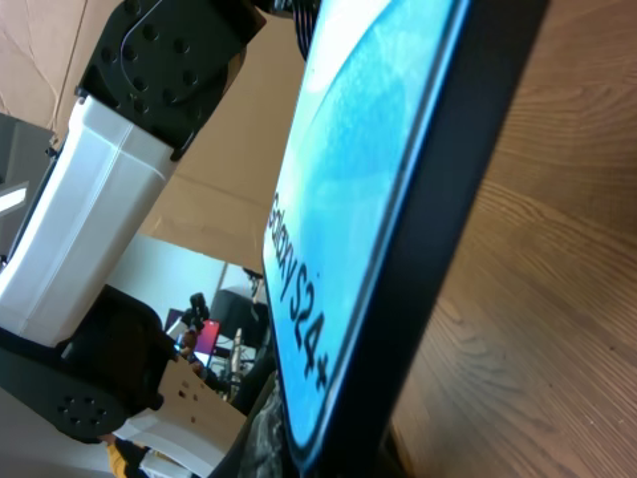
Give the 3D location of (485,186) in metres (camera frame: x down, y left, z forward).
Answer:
(-0.068, -0.215, 0.553)

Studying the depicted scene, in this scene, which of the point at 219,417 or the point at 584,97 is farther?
the point at 584,97

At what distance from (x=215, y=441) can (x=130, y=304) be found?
0.451 feet

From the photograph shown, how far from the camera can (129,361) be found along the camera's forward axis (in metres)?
0.325

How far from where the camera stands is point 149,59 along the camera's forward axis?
19.1 centimetres

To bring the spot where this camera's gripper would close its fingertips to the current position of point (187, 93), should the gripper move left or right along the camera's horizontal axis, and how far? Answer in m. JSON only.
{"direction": "left", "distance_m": 0.062}

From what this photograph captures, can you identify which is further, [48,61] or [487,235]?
[48,61]

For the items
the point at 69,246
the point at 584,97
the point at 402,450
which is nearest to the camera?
the point at 69,246

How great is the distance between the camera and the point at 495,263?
0.482 m

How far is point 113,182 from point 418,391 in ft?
1.525

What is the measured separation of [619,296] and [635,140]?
133 millimetres

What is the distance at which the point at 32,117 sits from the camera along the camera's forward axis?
84.8 cm

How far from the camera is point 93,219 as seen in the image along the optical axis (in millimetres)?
243

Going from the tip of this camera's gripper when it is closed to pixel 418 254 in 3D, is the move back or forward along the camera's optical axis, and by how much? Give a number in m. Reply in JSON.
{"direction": "back", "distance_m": 0.054}

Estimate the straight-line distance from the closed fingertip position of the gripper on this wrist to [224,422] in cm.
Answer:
33.0

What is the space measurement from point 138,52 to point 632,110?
1.276ft

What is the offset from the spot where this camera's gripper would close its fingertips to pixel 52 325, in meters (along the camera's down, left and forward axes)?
(0.022, 0.174, 0.186)

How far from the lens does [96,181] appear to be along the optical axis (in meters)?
0.231

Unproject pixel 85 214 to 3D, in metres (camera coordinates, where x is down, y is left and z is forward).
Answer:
(-0.014, 0.130, 0.241)

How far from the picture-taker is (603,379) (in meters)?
0.315

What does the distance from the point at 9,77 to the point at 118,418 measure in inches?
32.49

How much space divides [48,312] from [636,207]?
430mm

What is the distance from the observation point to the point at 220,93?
210mm

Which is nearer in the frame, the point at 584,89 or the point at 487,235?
the point at 584,89

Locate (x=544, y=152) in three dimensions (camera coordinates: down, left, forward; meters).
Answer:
(-0.093, -0.243, 0.458)

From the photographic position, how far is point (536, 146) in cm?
47.3

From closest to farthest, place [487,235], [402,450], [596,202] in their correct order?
1. [596,202]
2. [487,235]
3. [402,450]
